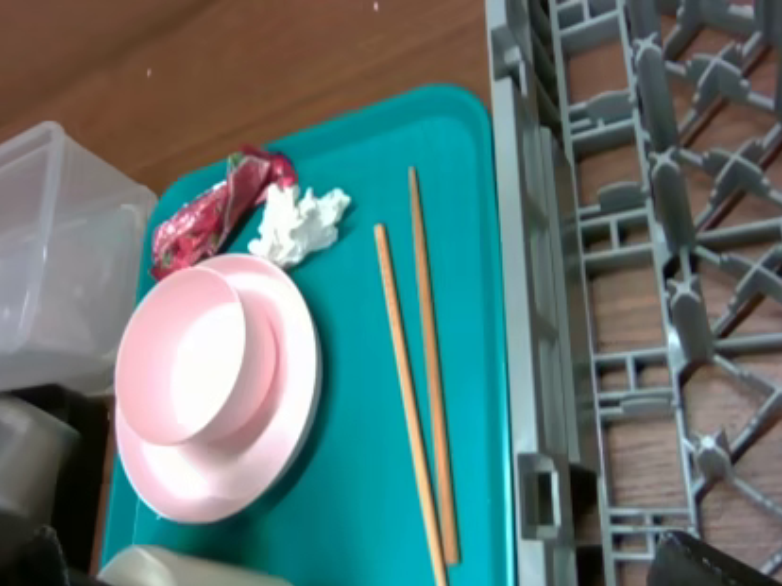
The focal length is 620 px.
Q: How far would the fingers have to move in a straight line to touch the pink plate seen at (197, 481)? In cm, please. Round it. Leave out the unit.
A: 34
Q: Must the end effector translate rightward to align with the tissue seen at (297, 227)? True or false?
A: False.
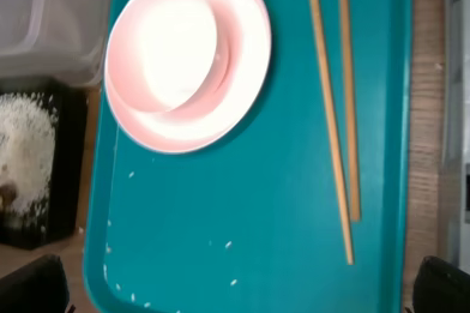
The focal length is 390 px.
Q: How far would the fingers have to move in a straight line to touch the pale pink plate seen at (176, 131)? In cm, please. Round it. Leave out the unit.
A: 29
